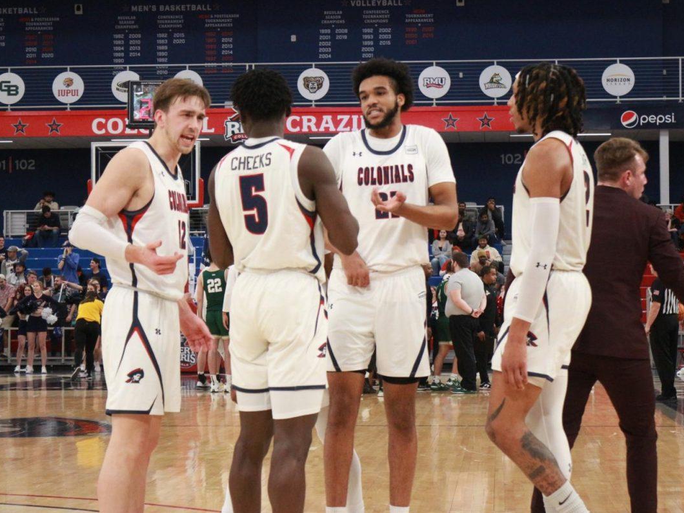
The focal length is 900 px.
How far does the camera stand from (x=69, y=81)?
24959 millimetres

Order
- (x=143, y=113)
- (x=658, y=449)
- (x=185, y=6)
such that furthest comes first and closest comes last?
(x=185, y=6)
(x=143, y=113)
(x=658, y=449)

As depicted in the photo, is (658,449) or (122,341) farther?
(658,449)

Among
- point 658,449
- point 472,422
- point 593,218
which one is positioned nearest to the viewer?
point 593,218

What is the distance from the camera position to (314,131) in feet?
71.9

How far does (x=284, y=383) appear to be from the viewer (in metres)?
3.45

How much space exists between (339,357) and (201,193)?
1205 cm

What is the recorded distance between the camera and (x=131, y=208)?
3711 mm

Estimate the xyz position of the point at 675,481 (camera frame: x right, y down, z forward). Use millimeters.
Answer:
(2165, 1456, 5782)

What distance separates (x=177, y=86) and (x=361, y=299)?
1283 mm

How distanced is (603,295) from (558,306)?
60 centimetres

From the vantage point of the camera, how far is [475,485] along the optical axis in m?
5.67

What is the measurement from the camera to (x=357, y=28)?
1023 inches

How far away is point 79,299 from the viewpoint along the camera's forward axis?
17.0 m

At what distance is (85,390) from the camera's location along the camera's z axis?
12775 mm

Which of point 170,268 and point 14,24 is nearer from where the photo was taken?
point 170,268

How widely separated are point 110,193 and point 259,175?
625 mm

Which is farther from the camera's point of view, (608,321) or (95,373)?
(95,373)

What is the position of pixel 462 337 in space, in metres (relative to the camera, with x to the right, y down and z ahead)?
(1.59, 1.06, 11.73)

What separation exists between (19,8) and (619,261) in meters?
26.1

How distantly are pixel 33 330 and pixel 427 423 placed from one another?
31.9 feet

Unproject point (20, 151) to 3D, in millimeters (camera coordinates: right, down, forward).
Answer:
(-9445, -3076, 26448)

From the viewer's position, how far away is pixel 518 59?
966 inches
